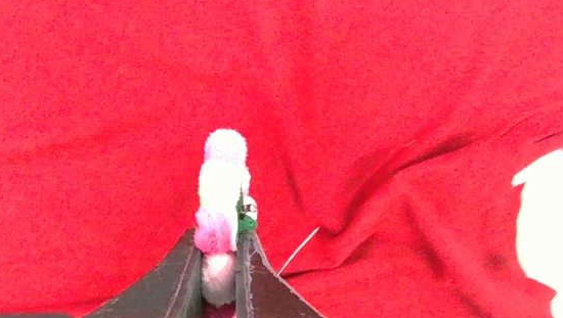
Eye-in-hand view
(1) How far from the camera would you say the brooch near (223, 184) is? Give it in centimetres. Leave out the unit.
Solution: 12
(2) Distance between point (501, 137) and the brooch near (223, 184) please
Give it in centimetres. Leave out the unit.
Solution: 23
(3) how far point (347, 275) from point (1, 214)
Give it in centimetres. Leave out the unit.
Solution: 19
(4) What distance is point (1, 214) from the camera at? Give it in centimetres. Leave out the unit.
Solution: 21
